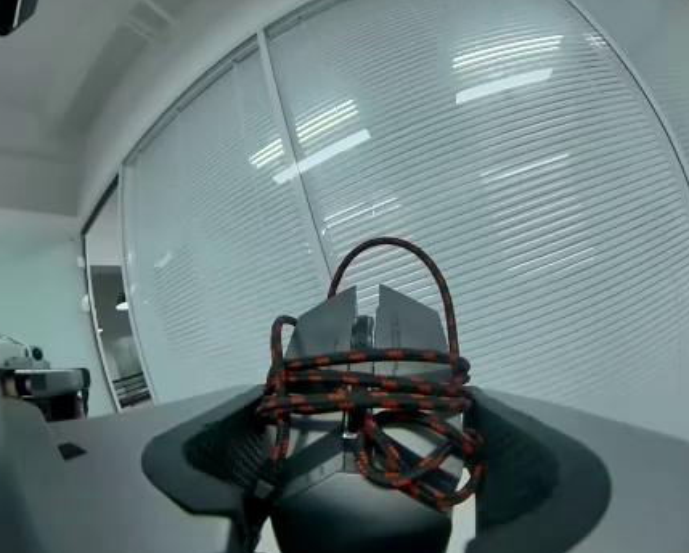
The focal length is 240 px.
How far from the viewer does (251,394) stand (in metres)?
0.092

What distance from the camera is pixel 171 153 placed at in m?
1.006

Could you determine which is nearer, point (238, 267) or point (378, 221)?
point (378, 221)

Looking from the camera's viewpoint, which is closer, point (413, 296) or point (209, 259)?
point (413, 296)

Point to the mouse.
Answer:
(365,540)

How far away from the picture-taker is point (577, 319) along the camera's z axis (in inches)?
18.74

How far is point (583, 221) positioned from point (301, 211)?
81.9 centimetres

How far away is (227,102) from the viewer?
2.869 ft

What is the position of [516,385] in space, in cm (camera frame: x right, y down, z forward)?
(45.3, 29.6, 53.1)

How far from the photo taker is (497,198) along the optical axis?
0.550m

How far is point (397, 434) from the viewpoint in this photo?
9.2 centimetres

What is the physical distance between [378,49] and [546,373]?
1158mm

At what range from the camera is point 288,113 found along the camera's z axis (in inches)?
29.91

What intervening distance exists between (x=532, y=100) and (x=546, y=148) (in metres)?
0.168

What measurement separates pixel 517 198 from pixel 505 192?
0.127ft

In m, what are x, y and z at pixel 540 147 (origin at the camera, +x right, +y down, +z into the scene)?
(0.542, -0.358, 0.500)

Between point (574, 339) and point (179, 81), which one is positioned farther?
point (179, 81)

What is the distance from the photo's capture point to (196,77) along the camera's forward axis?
34.75 inches
